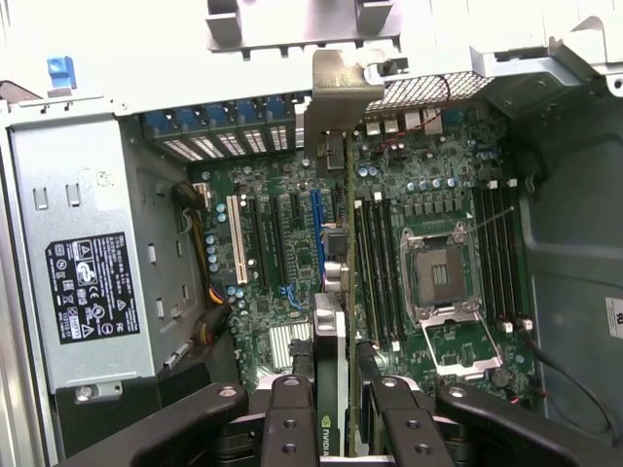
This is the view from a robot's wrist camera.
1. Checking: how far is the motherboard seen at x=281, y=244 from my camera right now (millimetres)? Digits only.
380
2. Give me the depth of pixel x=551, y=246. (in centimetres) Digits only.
35.8
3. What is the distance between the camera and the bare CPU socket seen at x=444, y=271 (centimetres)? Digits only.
39.0
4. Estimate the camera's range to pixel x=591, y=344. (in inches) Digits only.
12.6
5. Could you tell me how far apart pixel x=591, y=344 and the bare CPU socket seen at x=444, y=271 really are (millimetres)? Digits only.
135
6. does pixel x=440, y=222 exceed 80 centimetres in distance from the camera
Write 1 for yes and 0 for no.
0
